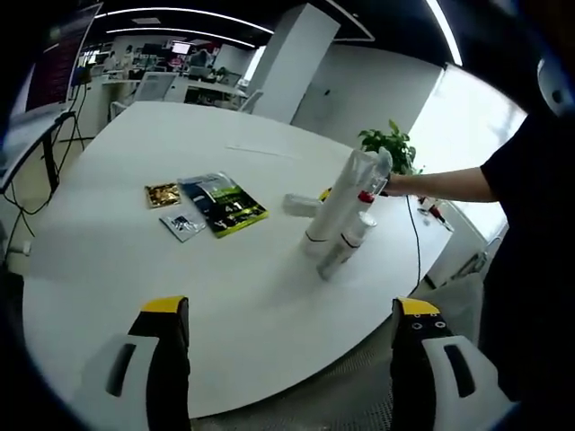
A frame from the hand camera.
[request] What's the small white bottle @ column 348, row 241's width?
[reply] around 3.2cm
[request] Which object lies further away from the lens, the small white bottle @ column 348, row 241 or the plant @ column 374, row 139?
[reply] the plant
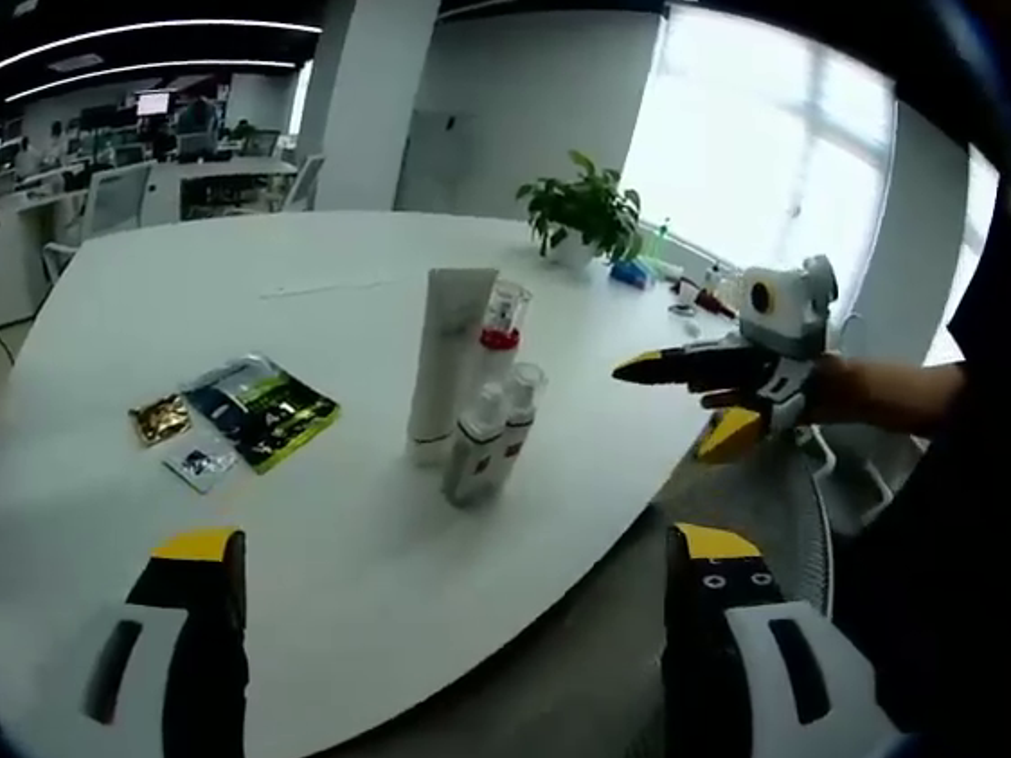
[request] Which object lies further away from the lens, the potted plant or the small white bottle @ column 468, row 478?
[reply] the potted plant
